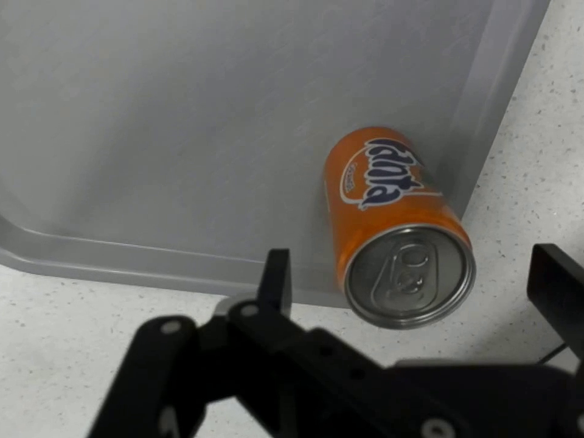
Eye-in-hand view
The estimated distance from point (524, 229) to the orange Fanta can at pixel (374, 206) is 7 inches.
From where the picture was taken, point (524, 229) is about 11 inches away.
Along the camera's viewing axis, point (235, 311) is 4 inches out.
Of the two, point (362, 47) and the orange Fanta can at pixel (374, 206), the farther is point (362, 47).
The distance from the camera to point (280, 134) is 10 inches.
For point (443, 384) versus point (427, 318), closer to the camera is point (443, 384).
